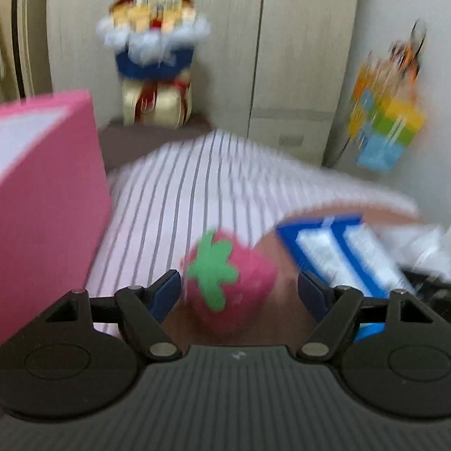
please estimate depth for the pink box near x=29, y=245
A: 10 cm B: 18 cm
A
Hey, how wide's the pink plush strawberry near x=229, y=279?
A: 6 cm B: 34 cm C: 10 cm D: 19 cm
A
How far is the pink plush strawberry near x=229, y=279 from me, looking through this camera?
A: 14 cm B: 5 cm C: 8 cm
A
